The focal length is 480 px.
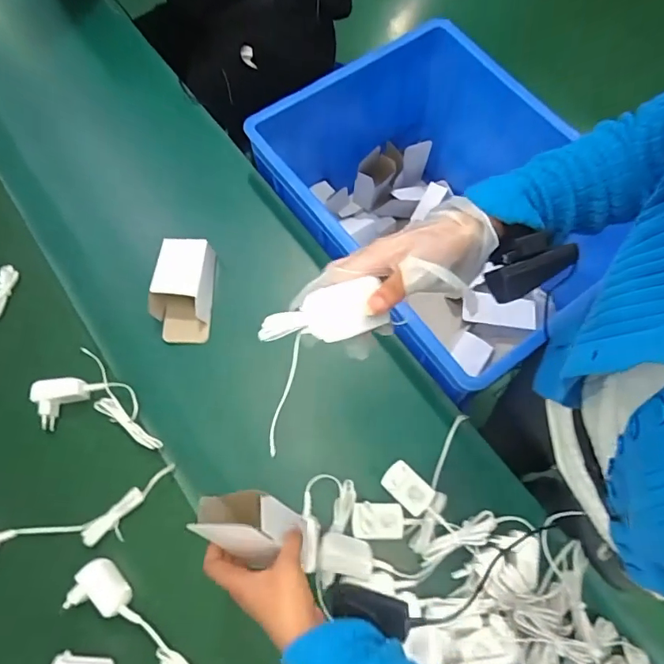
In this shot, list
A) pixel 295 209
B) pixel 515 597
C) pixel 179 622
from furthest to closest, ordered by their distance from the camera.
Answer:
1. pixel 295 209
2. pixel 179 622
3. pixel 515 597

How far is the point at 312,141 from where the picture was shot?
88.6cm

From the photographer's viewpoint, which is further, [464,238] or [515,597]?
[515,597]

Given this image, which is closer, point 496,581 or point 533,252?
point 533,252

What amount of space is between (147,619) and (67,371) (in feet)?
1.13

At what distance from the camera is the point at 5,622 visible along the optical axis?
63.7cm

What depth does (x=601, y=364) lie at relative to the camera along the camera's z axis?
11.69 inches

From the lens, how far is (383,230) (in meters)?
1.02

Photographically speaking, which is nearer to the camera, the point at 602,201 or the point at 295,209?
the point at 602,201

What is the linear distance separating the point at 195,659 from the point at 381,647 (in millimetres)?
278

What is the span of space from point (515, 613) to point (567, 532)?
14.9 cm

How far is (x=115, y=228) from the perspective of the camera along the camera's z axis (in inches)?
38.58

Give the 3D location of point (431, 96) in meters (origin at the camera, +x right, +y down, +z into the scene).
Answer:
(0.197, -0.470, 0.917)

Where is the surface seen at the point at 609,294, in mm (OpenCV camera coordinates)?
(214, -30, 357)

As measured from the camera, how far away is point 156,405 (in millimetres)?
738

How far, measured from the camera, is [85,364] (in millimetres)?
698

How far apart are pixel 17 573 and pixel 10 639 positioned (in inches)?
2.90

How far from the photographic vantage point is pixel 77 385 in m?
0.64

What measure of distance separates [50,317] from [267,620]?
54.0 centimetres

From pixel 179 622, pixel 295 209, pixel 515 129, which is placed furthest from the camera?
pixel 515 129

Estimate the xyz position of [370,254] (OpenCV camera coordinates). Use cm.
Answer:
(2.9, -5.9, 35.7)

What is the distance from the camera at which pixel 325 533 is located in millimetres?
580

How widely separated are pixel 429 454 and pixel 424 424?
50mm
